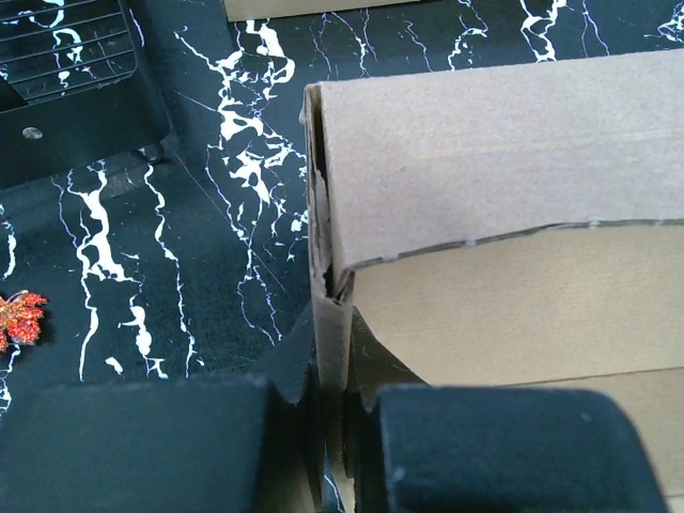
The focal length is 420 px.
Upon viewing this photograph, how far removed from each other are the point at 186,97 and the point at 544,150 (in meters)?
0.26

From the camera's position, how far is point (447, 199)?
69 millimetres

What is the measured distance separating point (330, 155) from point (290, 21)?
271mm

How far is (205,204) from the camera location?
25.8 centimetres

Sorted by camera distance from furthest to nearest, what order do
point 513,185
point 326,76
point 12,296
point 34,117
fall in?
point 326,76, point 12,296, point 34,117, point 513,185

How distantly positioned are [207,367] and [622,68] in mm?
222

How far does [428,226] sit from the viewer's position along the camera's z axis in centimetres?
6.5

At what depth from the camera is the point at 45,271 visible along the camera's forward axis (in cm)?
24.3

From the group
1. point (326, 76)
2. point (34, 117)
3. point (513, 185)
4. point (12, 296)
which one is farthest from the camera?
point (326, 76)

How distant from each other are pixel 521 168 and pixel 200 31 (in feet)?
0.97

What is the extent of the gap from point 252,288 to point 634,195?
0.20 metres

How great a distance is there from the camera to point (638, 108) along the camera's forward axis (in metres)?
0.08

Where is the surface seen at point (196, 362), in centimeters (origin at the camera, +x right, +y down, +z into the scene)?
(-8.3, 5.7, 23.3)

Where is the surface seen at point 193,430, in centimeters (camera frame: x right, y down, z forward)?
(-1.1, 1.3, 3.1)

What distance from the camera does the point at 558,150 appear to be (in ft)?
0.25

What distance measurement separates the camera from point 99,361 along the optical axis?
231mm

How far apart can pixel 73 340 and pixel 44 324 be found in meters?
0.02

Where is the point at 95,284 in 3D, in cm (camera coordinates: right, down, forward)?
(-14.5, 1.4, 24.2)

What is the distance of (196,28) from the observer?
293 mm

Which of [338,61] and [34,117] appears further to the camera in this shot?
[338,61]

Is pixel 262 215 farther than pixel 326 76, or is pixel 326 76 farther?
pixel 326 76

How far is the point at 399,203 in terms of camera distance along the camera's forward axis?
0.224 feet

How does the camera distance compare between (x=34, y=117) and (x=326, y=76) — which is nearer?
(x=34, y=117)
